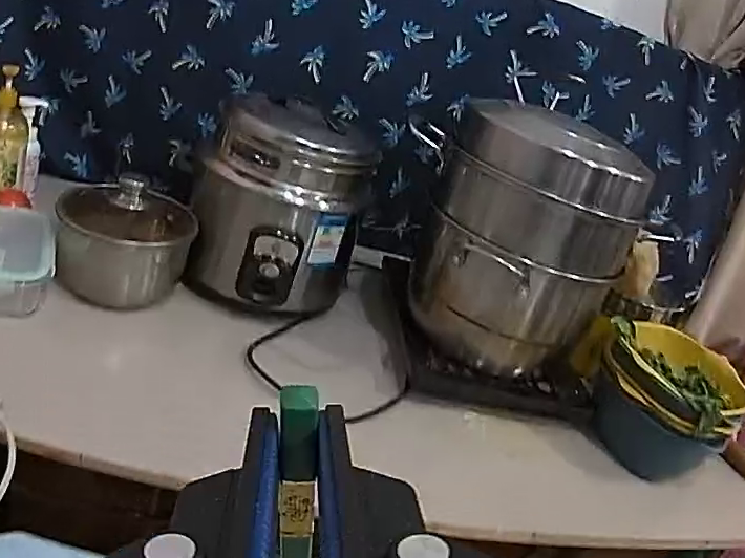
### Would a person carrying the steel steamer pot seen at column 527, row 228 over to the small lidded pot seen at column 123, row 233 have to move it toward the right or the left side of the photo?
Left.

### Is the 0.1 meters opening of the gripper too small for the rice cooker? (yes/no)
Yes.

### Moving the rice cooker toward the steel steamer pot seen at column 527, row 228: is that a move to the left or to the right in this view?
Right.

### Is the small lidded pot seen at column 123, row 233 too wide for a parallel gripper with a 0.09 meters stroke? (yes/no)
Yes.

